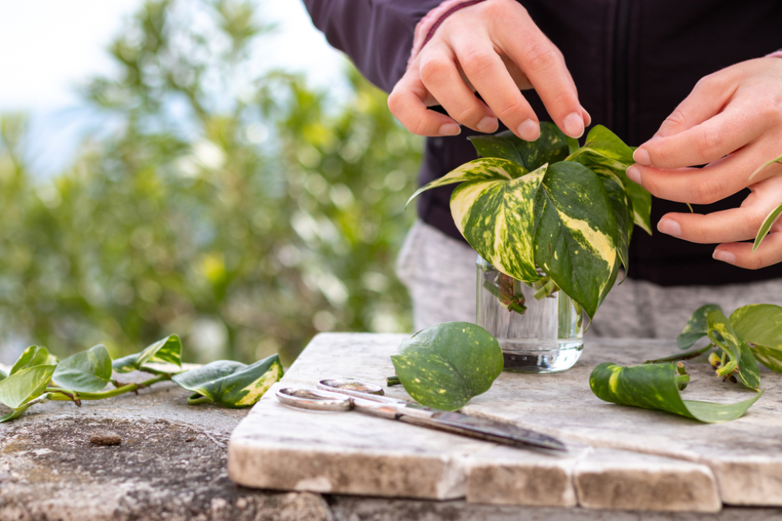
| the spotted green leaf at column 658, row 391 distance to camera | 42.8 cm. |
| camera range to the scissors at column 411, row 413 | 43.9 cm. |
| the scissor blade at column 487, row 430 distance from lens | 41.3 cm. |
